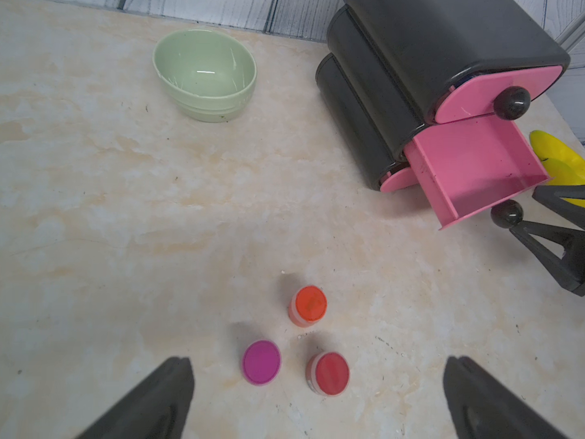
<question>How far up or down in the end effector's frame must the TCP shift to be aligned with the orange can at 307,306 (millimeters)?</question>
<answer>Go 100 millimeters down.</answer>
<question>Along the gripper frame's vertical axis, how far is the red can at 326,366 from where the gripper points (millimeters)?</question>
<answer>You'd move 128 millimeters down.</answer>
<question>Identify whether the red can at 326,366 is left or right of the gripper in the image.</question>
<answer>Going by the photo, right.</answer>
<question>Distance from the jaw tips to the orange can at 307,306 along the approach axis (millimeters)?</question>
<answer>122 millimeters ahead.</answer>
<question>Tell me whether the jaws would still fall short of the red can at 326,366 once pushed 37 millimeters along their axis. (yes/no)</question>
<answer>yes</answer>
